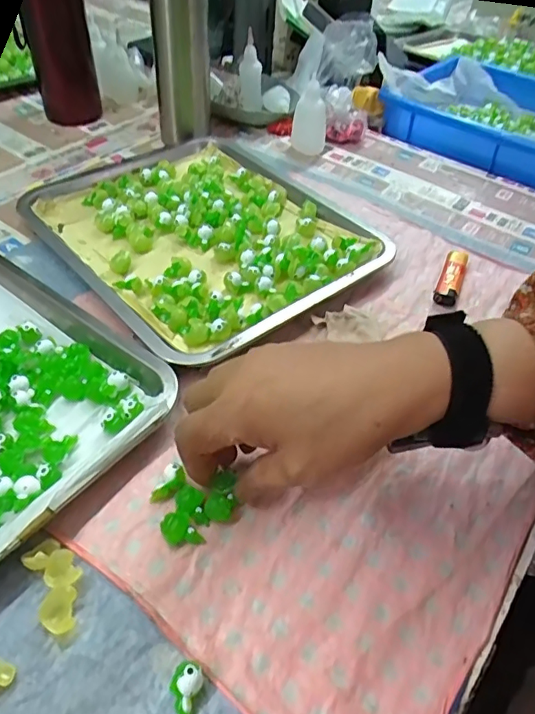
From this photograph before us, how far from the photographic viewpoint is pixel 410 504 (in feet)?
1.145

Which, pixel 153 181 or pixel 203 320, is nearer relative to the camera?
pixel 203 320

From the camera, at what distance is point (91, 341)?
1.400 ft

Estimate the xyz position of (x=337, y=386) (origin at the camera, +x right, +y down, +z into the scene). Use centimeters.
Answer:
(3.6, 1.5, 27.2)

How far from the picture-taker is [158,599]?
29.6 centimetres

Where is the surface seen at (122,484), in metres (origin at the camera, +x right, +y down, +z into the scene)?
(-0.093, 0.081, 0.341)

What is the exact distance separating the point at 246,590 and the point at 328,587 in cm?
4.7

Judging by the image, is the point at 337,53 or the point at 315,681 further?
the point at 337,53

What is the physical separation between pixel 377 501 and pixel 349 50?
0.595 metres

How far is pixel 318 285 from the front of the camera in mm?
471

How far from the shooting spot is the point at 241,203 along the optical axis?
1.824 ft

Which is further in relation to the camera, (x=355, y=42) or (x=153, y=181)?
(x=355, y=42)

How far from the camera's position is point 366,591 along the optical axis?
1.010 feet

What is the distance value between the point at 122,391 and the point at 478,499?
0.258 m

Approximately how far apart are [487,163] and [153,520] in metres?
0.562

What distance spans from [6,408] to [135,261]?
0.620 feet

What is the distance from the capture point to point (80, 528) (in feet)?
1.063

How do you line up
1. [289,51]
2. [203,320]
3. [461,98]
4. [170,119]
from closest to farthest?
[203,320] < [170,119] < [461,98] < [289,51]

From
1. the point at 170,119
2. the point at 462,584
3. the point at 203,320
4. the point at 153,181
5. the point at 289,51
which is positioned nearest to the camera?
the point at 462,584

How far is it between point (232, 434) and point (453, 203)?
43.4 cm

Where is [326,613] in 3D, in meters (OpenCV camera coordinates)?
(0.033, 0.144, 0.300)

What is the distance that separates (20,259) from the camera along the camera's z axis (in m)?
0.503

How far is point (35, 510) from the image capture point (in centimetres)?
30.4
